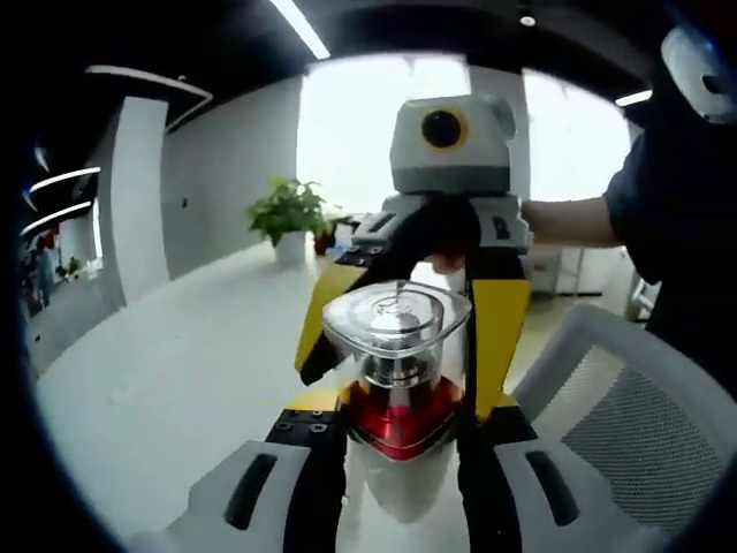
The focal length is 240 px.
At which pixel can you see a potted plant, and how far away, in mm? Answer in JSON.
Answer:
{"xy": [288, 213], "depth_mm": 871}

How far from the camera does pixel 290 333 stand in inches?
16.94

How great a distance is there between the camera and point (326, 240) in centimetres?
101.5

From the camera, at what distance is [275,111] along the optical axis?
1831mm

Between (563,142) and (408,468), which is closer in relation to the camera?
(408,468)

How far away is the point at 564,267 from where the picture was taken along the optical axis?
7.461ft

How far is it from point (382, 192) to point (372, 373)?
91.14 inches

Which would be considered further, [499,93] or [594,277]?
[594,277]

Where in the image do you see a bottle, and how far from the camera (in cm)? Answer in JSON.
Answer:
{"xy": [395, 398], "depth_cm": 7.0}

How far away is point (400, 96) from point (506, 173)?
2.528 m

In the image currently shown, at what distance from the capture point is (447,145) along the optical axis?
122 millimetres

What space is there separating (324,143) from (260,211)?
156.7 cm

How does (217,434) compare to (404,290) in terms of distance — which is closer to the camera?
(404,290)

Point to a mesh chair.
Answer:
(628, 415)

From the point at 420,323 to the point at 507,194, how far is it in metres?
0.109

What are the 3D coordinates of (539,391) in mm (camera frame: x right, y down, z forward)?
(155, 113, 205)

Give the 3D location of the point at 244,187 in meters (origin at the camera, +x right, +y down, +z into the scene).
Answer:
(-1.530, -1.000, 2.051)

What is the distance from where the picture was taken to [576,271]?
2284 mm

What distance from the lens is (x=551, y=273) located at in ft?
7.534

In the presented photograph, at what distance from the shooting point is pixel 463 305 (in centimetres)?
7.6
